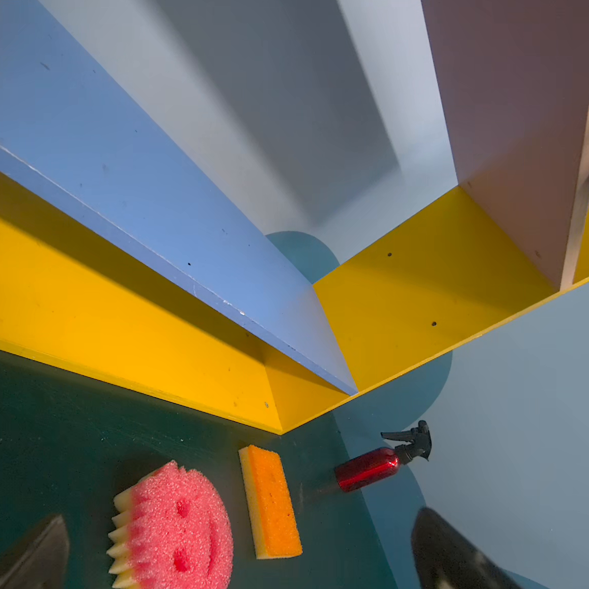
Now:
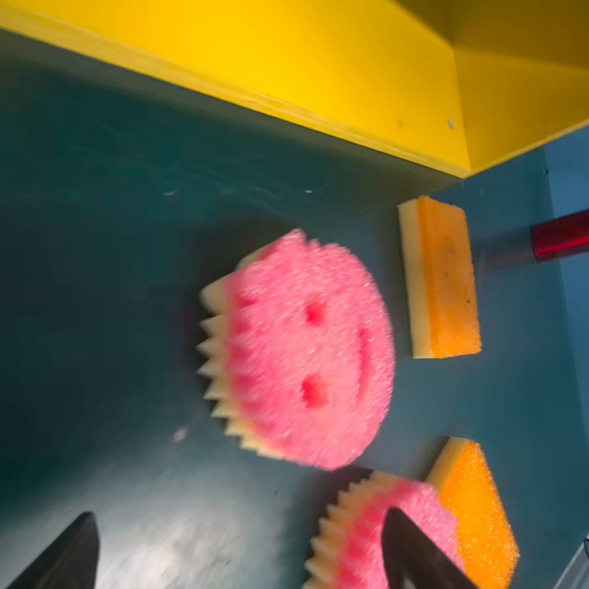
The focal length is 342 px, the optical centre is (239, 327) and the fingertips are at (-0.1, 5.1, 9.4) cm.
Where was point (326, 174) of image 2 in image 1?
[194, 431]
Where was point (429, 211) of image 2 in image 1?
[255, 454]
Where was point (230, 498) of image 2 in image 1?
out of view
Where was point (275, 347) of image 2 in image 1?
[159, 527]
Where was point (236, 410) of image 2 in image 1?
[131, 574]
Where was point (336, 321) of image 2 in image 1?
[195, 515]
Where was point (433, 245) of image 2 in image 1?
[260, 475]
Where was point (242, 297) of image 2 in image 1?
[141, 496]
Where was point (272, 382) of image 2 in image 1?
[156, 548]
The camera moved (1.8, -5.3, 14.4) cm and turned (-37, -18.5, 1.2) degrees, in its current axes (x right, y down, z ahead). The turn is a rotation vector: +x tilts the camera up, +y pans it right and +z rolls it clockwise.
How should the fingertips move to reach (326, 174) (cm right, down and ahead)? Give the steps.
Same point in image 1: (194, 431)
Lens distortion: small, but non-square pixels can throw off triangulation
Depth by eye ≈ 22.5 cm
Right of the camera ≈ 5.7 cm
Down from the camera ≈ -9.4 cm
Offset = (right, down, depth) - fingertips = (5.7, -9.4, 22.5) - (-0.1, 5.1, 9.4) = (5.8, -14.5, 13.1) cm
Between the fingers? no
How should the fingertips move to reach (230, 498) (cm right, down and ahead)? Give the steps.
Same point in image 1: out of view, so can't triangulate
Depth by eye ≈ 16.7 cm
Right of the camera ≈ -0.4 cm
Down from the camera ≈ 7.7 cm
Offset = (right, down, depth) - fingertips = (-0.4, 7.7, 16.7) - (-0.1, 5.1, 9.4) = (-0.3, 2.6, 7.3) cm
Between the fingers? no
